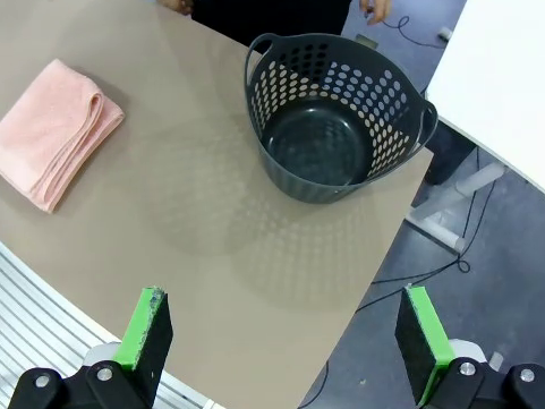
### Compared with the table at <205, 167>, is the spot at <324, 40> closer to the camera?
Yes.

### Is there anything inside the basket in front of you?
No, the basket is empty.

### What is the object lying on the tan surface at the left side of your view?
It is a folded pink towel.

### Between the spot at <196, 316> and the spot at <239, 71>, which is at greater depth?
The spot at <239, 71>.

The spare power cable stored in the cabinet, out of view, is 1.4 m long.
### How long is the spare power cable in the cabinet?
The spare power cable is 1.4 m long.

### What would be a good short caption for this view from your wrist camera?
Robot gripper facing a tabletop basket and cloth

